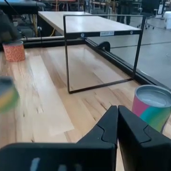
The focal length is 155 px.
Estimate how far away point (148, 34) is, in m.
4.422
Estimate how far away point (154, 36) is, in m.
4.175
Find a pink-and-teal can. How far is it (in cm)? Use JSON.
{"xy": [153, 107], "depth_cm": 22.2}
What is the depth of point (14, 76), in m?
0.442
